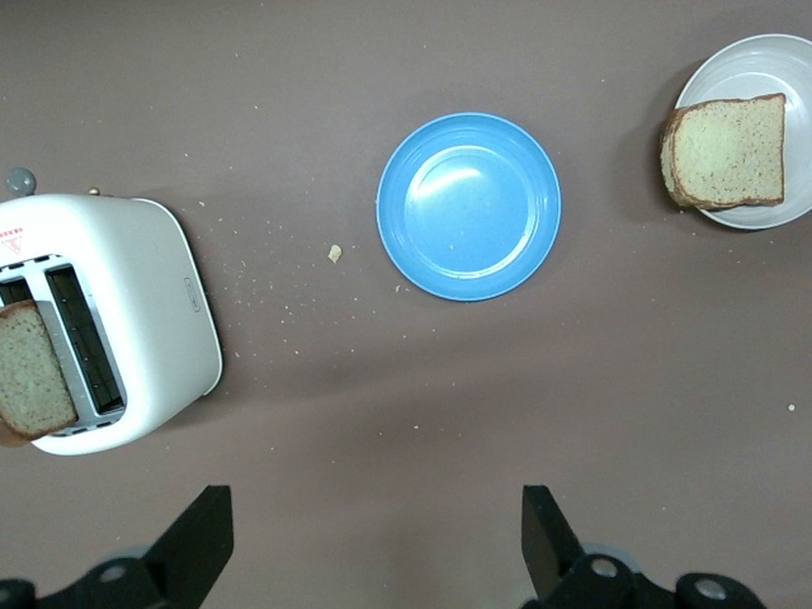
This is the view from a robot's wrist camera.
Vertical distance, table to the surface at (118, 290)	15 cm
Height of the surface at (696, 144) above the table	4 cm
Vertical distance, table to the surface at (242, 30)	0 cm
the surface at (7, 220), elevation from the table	16 cm
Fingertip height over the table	41 cm
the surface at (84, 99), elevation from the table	0 cm
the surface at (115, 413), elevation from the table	16 cm
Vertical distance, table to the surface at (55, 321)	16 cm
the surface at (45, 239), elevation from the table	16 cm
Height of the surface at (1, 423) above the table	22 cm
